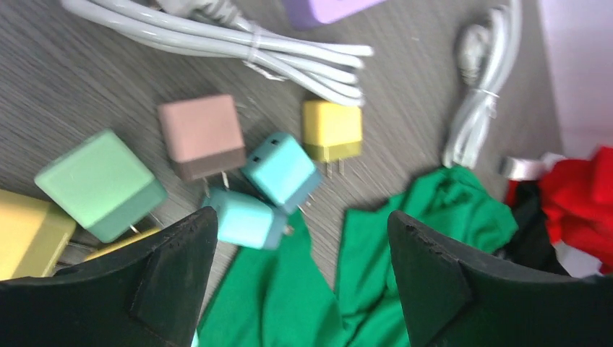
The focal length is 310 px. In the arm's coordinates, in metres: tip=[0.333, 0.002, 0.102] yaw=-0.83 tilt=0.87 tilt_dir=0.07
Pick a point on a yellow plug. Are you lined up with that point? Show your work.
Yellow plug: pixel (330, 119)
Spot straight below the gripper: (229, 178)
Error right in the image ≈ 0.066 m
Error up in the image ≈ 0.040 m
Image right, in the arm's axes = (cos(yaw), sin(yaw)) = (cos(-0.83), sin(-0.83)) = (0.675, -0.738)
Image up, in the arm's axes = (-sin(yaw), cos(yaw)) = (0.738, 0.675)
Move = error right × image right + error up × image up = 0.066 × (0.675, -0.738) + 0.040 × (0.738, 0.675) = (0.074, -0.022) m
Target = tip + move = (0.333, 0.002) + (0.074, -0.022) = (0.407, -0.020) m
Length of the move = √(0.074² + (-0.022)²) = 0.077 m
Lined up (within 0.02 m)? 0.077 ≥ 0.02, so no
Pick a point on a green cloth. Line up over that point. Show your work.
Green cloth: pixel (275, 306)
Spot straight below the gripper: (229, 178)
Error right in the image ≈ 0.030 m
Error up in the image ≈ -0.111 m
Image right, in the arm's axes = (cos(yaw), sin(yaw)) = (cos(-0.83), sin(-0.83)) = (0.675, -0.738)
Image up, in the arm's axes = (-sin(yaw), cos(yaw)) = (0.738, 0.675)
Move = error right × image right + error up × image up = 0.030 × (0.675, -0.738) + (-0.111) × (0.738, 0.675) = (-0.062, -0.097) m
Target = tip + move = (0.333, 0.002) + (-0.062, -0.097) = (0.271, -0.095) m
Length of the move = √((-0.062)² + (-0.097)²) = 0.115 m
Lined up to begin with (within 0.02 m)? 0.115 ≥ 0.02, so no
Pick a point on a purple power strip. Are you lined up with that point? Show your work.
Purple power strip: pixel (311, 14)
Spot straight below the gripper: (229, 178)
Error right in the image ≈ 0.047 m
Error up in the image ≈ 0.106 m
Image right, in the arm's axes = (cos(yaw), sin(yaw)) = (cos(-0.83), sin(-0.83)) = (0.675, -0.738)
Image up, in the arm's axes = (-sin(yaw), cos(yaw)) = (0.738, 0.675)
Move = error right × image right + error up × image up = 0.047 × (0.675, -0.738) + 0.106 × (0.738, 0.675) = (0.110, 0.037) m
Target = tip + move = (0.333, 0.002) + (0.110, 0.037) = (0.443, 0.039) m
Length of the move = √(0.110² + 0.037²) = 0.116 m
Lined up (within 0.02 m)? 0.116 ≥ 0.02, so no
